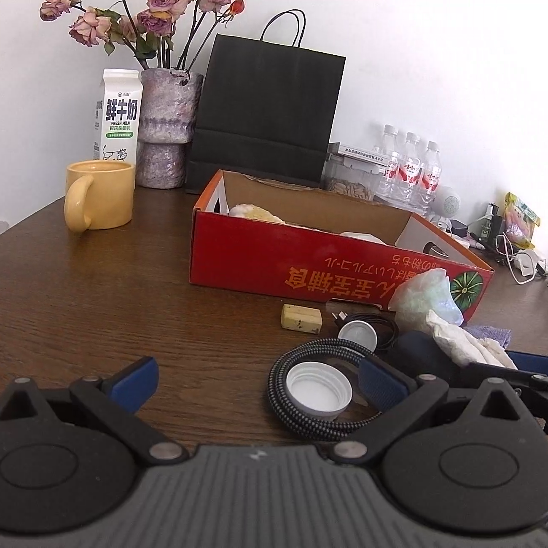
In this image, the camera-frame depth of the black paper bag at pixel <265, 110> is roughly 51.8 cm.
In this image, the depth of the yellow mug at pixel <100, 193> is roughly 33.3 cm.
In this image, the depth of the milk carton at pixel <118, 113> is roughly 44.9 cm.
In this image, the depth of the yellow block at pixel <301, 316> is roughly 24.7 cm.
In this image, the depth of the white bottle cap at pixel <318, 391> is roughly 17.5 cm.
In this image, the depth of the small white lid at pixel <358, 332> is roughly 22.5 cm.
